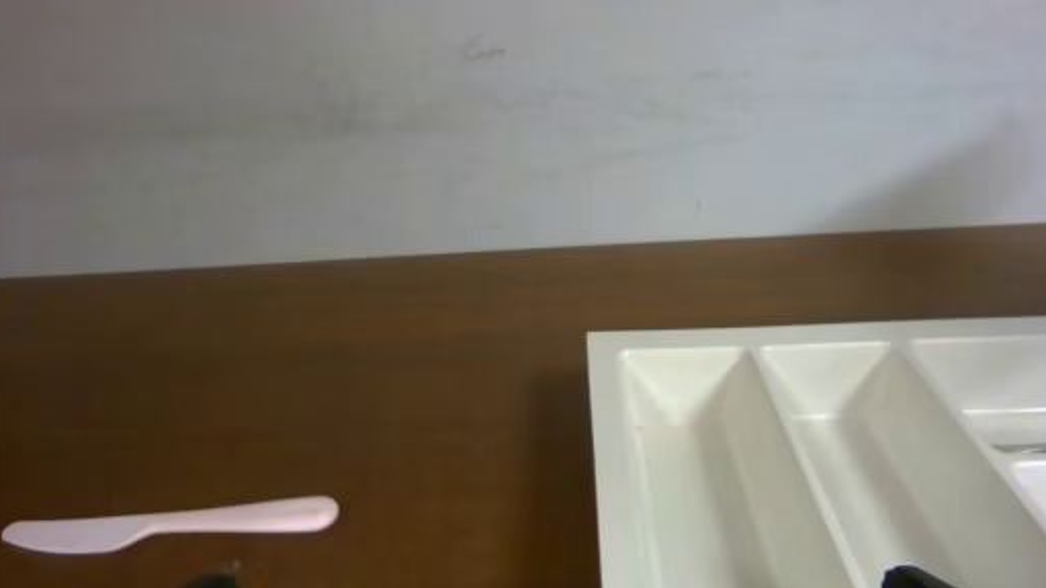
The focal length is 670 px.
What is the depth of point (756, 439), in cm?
34.5
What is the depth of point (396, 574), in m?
0.31
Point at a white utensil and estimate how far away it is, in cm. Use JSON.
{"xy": [306, 513], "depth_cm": 34.1}
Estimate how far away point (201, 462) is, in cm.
38.4
